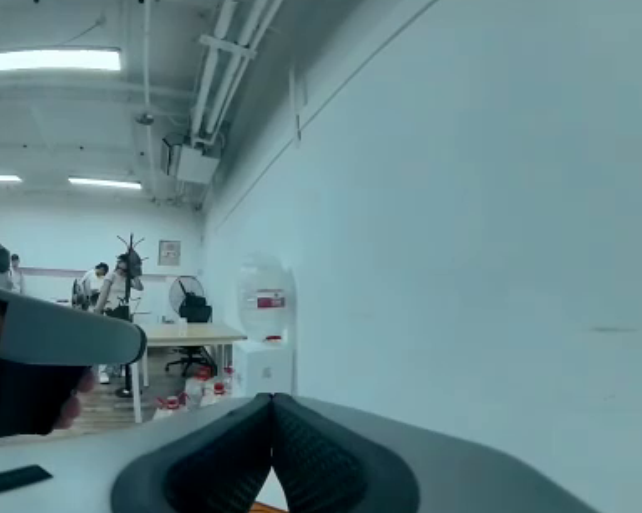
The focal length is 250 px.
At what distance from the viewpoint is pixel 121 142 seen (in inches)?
119.25

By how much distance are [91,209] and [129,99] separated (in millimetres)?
2842

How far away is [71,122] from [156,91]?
5.089ft

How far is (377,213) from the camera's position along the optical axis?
963mm

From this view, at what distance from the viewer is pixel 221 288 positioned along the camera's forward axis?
10.368 feet

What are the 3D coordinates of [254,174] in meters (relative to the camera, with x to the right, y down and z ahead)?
(-0.593, -0.768, 2.238)

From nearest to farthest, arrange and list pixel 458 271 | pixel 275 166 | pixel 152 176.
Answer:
pixel 458 271 < pixel 275 166 < pixel 152 176

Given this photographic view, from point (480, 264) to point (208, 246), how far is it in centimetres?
427.2

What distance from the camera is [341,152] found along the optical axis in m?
1.163

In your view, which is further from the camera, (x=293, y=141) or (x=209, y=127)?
(x=209, y=127)

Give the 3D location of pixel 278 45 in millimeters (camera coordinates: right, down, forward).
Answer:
(-312, -1970, 1975)

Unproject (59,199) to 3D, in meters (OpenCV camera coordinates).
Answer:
(-5.190, -1.269, 3.424)

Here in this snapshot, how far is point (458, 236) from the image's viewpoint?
688mm

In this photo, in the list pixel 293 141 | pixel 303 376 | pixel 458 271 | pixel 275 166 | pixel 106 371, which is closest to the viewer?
pixel 458 271

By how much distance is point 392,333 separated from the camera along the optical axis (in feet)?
2.790

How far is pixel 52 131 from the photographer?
89.57 inches

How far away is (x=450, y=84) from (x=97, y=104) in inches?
152.21

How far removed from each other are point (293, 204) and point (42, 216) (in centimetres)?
559.1

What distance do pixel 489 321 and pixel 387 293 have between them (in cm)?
35.7

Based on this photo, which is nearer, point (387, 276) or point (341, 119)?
point (387, 276)

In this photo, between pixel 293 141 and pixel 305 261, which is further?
pixel 293 141

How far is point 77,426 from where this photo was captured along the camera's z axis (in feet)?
3.838

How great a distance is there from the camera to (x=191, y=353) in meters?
3.423
